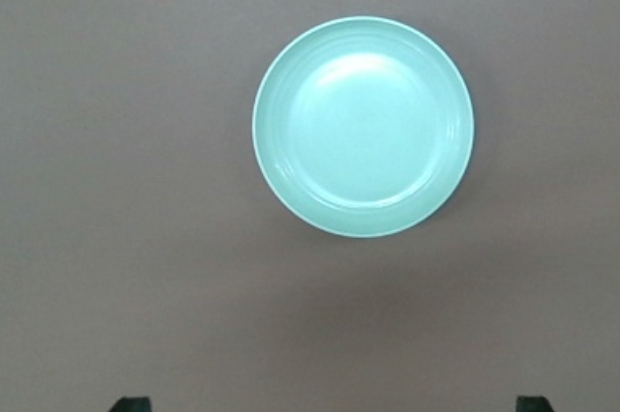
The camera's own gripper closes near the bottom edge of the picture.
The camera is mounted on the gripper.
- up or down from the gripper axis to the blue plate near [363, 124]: up
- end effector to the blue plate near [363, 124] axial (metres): 0.413
